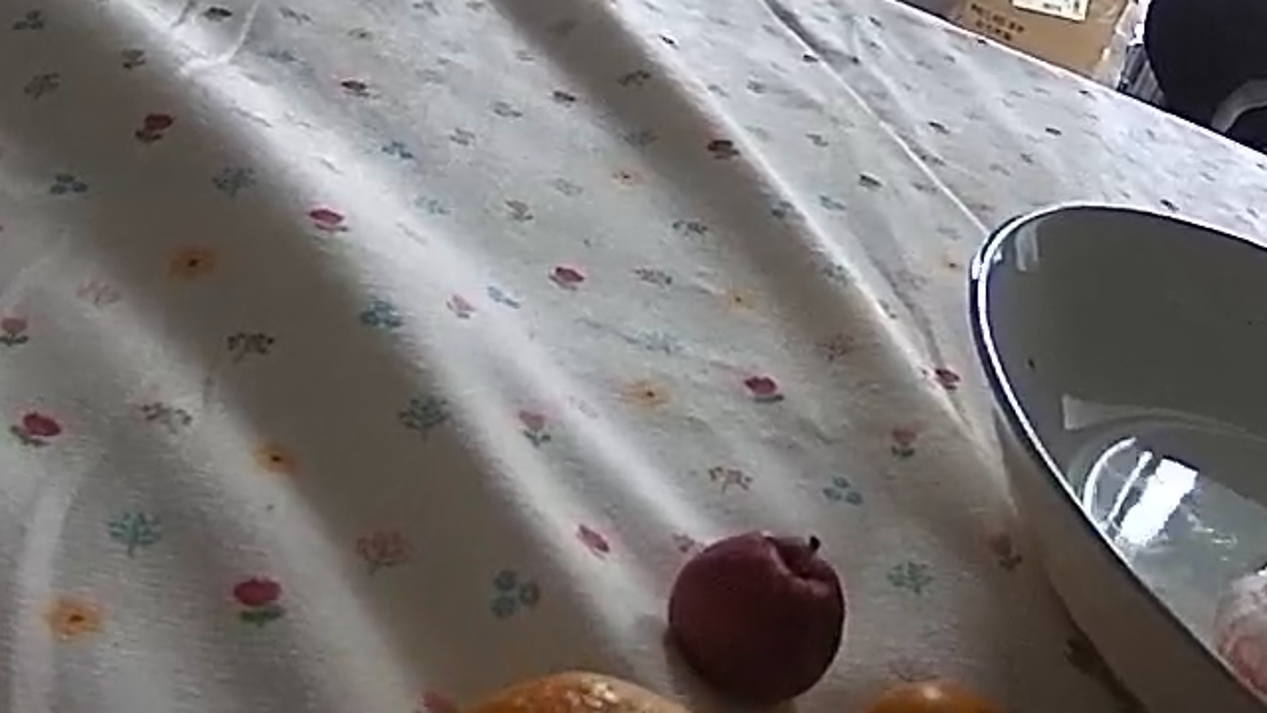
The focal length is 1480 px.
<question>Work out how far the white bowl located at [1180, 381] is from the small dark red round fruit located at [751, 605].</question>
<answer>Around 6.2 in, point to point.</answer>
<question>Between the white bowl located at [1180, 381] and the small dark red round fruit located at [751, 605], which is further from where the shot was taken?</question>
<answer>Probably the white bowl.</answer>
<question>For a two-finger grasp, how wide is the small dark red round fruit located at [751, 605]?</question>
<answer>1.0 in or so.</answer>
